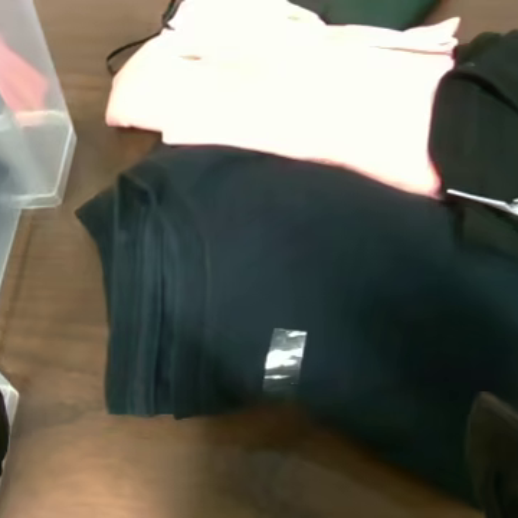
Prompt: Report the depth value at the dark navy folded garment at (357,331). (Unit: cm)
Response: ~16.6cm

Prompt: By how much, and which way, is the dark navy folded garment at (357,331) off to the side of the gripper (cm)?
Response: right by 4.3cm

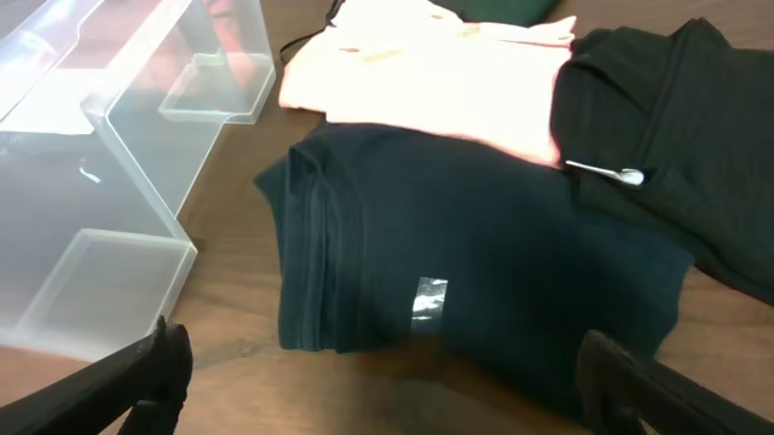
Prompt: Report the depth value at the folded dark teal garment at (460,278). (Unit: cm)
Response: ~16.7cm

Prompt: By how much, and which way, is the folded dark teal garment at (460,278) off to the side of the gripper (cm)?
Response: right by 3.2cm

